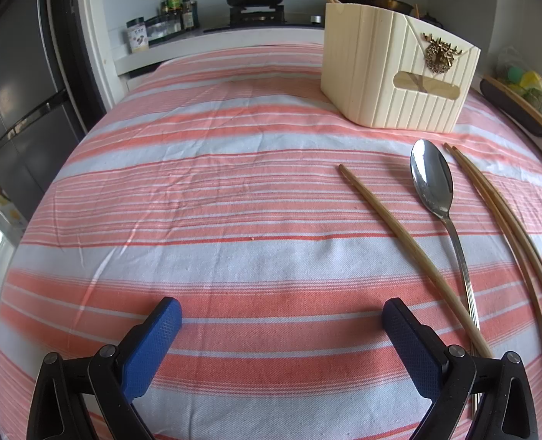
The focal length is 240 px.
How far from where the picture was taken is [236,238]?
0.431 feet

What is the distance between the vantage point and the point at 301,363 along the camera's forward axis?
8.9cm

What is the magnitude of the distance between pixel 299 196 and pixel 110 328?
0.453 feet

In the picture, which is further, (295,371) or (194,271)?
(194,271)

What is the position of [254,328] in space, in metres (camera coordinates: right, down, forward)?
(-0.008, 0.049, 0.100)

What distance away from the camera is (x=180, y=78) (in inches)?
13.24

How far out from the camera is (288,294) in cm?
11.0

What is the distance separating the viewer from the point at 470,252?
0.117m

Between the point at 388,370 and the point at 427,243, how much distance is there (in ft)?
0.269

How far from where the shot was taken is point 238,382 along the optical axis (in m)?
0.084

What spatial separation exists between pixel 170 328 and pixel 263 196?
0.095 m

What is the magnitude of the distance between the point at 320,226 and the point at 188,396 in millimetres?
113

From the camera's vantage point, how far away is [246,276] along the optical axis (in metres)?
0.117

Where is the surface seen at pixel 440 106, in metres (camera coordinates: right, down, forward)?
(0.179, -0.126, 0.186)

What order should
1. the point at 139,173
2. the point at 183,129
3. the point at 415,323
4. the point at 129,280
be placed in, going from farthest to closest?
the point at 183,129 > the point at 139,173 > the point at 129,280 > the point at 415,323

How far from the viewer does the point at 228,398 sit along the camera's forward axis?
0.261 ft

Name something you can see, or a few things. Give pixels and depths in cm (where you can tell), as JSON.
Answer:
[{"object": "steel spoon", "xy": [433, 186], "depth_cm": 14.1}, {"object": "fridge", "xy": [18, 106]}, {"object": "cream ribbed utensil box", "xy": [394, 71], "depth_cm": 15.9}]

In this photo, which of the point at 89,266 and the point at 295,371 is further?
the point at 89,266
